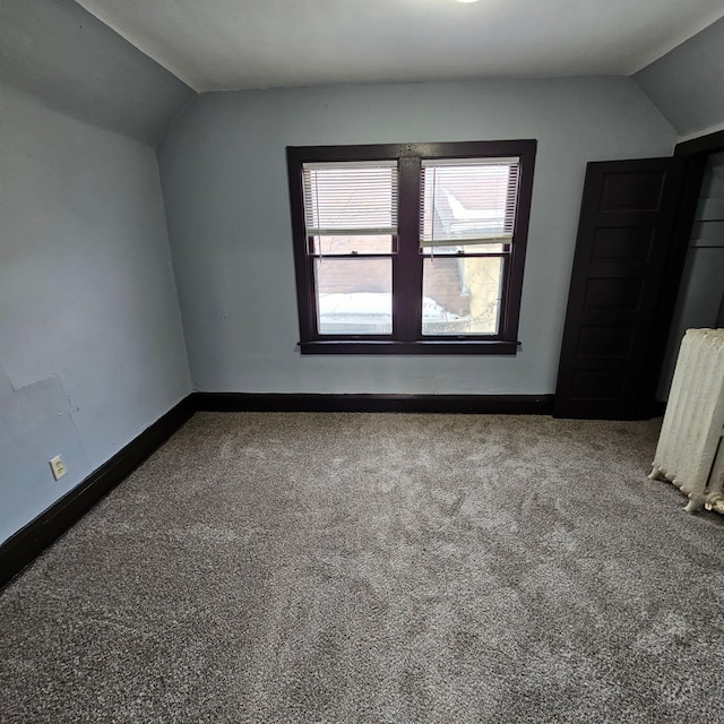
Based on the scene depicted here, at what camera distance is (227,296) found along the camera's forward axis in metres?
3.11

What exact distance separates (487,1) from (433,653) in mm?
2703

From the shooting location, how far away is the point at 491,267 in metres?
2.98

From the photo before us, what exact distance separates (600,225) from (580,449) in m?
1.56

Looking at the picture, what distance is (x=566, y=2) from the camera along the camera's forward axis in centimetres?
173

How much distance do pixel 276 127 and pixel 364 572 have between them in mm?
2857

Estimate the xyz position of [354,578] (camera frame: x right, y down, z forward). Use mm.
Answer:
(-33, 962, 1709)

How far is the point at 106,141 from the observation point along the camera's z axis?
2334mm

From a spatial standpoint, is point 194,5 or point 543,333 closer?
point 194,5

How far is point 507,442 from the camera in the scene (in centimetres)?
279

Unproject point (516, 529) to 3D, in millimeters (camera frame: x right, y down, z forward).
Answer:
(792, 861, 1973)

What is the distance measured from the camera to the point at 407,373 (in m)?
3.24

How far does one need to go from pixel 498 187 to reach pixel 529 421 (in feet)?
5.94

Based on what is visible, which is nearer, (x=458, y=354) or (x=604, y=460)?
(x=604, y=460)

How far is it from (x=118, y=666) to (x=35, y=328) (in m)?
1.54

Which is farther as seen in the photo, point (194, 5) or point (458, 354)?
point (458, 354)

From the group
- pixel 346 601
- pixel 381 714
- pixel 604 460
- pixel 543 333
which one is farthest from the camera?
pixel 543 333

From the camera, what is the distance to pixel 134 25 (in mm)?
1828

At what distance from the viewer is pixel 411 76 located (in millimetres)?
2492

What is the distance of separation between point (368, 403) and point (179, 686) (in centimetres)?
224

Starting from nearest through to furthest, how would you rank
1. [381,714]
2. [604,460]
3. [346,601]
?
[381,714]
[346,601]
[604,460]

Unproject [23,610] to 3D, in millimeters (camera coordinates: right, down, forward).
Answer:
(-1395, 1022, 1584)

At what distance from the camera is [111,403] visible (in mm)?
2416
